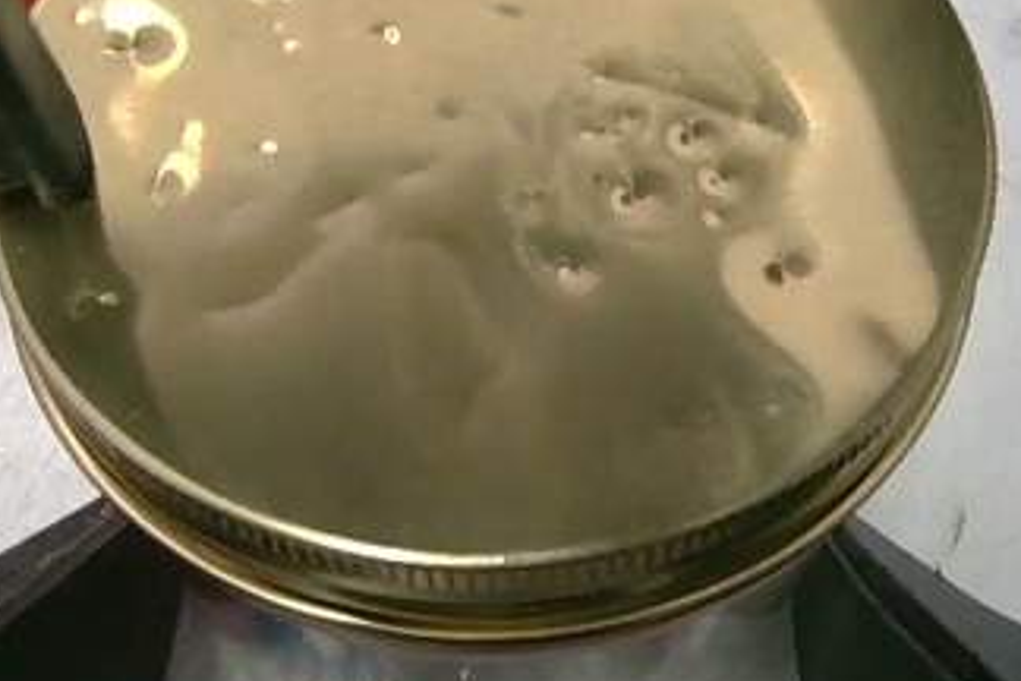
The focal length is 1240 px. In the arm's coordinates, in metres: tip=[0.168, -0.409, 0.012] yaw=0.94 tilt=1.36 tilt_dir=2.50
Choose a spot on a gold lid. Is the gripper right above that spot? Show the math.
Gold lid: at (512, 279)
Where the gripper would land: (481, 528)
Offset right in the picture: about 0.002 m
Offset up in the picture: about -0.004 m
Picture right, in the arm's axes = (cos(yaw), sin(yaw)) = (cos(0.94), sin(0.94)) = (0.590, 0.808)
Picture up, in the arm's axes = (-sin(yaw), cos(yaw)) = (-0.808, 0.590)
Move = offset right * picture right + offset up * picture up = 0.002 * (0.590, 0.808) + (-0.004) * (-0.808, 0.590) = (0.004, -0.001) m
Target = tip + move = (0.168, -0.409) + (0.004, -0.001) = (0.172, -0.410) m
Distance to move = sqrt(0.004^2 + (-0.001)^2) = 0.004 m
Lined up (within 0.02 m)? 0.004 < 0.02, so yes
